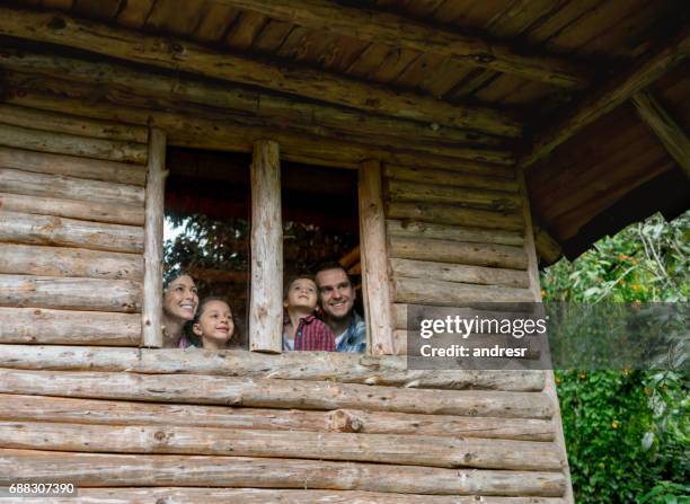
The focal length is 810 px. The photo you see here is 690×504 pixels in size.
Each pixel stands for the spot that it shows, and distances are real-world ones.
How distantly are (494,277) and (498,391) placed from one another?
2.91 feet

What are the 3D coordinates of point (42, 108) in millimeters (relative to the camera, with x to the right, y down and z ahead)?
(-1922, -909, 5117)

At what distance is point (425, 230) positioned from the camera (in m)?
5.85

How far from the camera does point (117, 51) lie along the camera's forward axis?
5.05m

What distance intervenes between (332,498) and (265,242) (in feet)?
5.54

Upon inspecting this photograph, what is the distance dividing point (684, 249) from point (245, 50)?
7.83 meters

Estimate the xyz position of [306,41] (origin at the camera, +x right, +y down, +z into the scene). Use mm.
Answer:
(-257, -1392, 5320)

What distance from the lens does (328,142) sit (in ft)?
19.2

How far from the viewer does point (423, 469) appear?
4988mm

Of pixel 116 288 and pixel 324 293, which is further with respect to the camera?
pixel 324 293

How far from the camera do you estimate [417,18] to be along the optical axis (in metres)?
5.20

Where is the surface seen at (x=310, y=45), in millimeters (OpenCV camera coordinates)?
(-229, -1376, 5375)

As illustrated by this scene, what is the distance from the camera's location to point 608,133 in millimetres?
6258

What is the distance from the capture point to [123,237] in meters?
4.97

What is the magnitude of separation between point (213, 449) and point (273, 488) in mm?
415

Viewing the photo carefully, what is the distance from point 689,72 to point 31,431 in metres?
4.83

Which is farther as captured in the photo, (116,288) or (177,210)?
(177,210)

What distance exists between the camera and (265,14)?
480 centimetres

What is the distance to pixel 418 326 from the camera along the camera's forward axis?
18.1ft

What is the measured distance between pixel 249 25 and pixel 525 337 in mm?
2892

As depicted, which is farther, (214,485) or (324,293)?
(324,293)
